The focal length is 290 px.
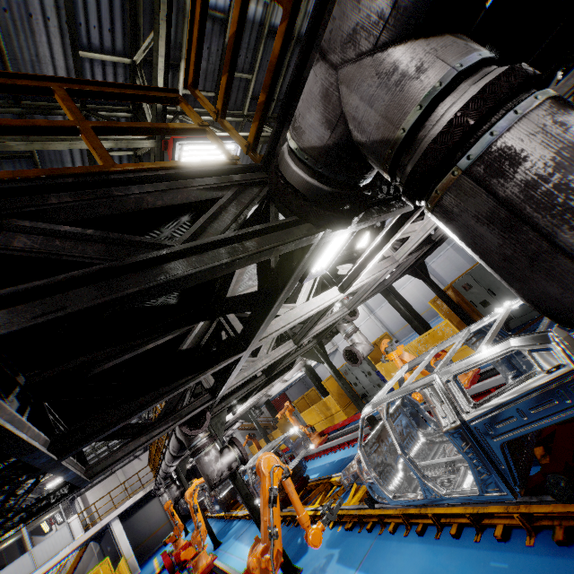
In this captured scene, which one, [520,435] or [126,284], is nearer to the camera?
[126,284]

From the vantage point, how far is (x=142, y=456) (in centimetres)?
3303

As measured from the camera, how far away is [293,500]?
4.77 meters

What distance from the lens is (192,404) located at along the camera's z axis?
4.79 m

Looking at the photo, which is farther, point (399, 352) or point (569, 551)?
point (399, 352)

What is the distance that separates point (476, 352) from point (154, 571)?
21.7m

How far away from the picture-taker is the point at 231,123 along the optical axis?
25.7 ft

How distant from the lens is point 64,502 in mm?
21312

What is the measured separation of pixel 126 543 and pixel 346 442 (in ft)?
68.3

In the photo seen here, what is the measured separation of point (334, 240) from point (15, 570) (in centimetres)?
2884

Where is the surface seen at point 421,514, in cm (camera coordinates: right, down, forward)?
(208, 352, 445)

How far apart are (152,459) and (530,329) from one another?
22.8 metres

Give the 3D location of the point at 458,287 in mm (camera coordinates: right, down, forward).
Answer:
(5975, 16, 9984)

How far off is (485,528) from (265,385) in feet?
22.8

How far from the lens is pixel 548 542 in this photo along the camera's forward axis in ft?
9.51

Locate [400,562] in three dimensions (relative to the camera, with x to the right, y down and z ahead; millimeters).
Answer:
(1591, 3866, 4023)

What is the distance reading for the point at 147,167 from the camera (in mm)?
1999

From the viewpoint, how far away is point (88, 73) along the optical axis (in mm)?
5180

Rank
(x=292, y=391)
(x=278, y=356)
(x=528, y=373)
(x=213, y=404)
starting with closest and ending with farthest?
(x=528, y=373)
(x=213, y=404)
(x=278, y=356)
(x=292, y=391)

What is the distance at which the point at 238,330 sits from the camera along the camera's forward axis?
3.62 meters

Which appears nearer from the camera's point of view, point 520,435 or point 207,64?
point 520,435

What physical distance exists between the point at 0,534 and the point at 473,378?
8404 millimetres

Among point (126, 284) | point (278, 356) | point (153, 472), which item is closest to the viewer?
point (126, 284)
